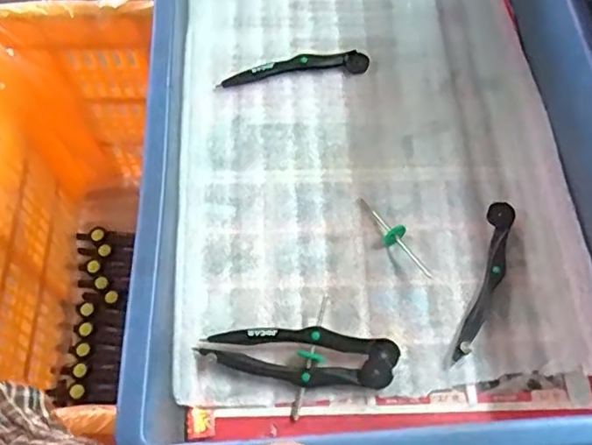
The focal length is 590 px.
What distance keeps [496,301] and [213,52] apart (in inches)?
10.96

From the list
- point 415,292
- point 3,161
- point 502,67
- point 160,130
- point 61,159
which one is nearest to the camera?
point 160,130

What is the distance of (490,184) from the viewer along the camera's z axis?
41.2cm

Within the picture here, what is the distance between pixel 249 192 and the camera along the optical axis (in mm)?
410

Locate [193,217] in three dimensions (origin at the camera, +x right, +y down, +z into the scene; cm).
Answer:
(-6.7, -0.3, 38.8)

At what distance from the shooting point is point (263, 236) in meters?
0.40

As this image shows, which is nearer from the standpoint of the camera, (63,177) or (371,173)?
(371,173)

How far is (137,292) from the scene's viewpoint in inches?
11.86

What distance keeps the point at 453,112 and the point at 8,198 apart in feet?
1.25

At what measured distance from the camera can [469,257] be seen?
387 millimetres

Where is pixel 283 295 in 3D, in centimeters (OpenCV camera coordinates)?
(-0.8, 4.6, 37.5)

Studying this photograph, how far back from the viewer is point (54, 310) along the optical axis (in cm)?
61.5

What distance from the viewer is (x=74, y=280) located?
642 mm

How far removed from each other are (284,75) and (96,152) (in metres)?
0.31

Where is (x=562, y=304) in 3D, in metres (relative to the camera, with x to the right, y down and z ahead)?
(0.167, 0.051, 0.372)

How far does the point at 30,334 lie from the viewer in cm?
55.3

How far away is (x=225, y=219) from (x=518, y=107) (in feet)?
0.77

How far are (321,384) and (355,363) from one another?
0.079 feet

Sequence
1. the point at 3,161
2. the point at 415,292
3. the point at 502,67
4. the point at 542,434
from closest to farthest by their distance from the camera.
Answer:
the point at 542,434
the point at 415,292
the point at 502,67
the point at 3,161

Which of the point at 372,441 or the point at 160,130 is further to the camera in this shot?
the point at 160,130

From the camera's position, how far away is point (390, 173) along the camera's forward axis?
0.42 meters

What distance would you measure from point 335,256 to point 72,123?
0.37m
